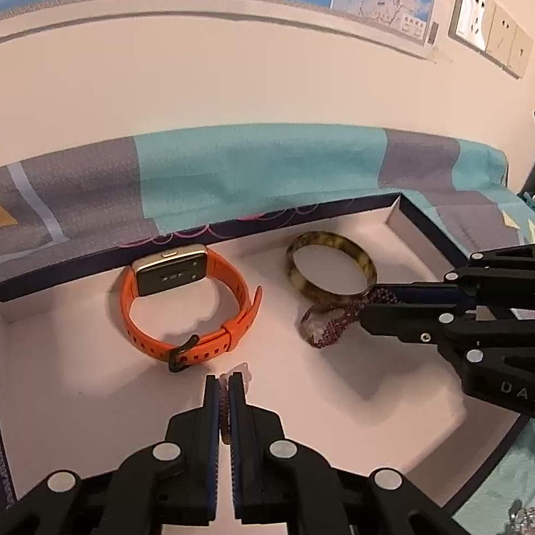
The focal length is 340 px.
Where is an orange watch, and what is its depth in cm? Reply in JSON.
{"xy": [179, 267], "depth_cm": 18.0}
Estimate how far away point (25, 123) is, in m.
0.183
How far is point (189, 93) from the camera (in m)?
0.218
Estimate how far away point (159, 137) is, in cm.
22.7
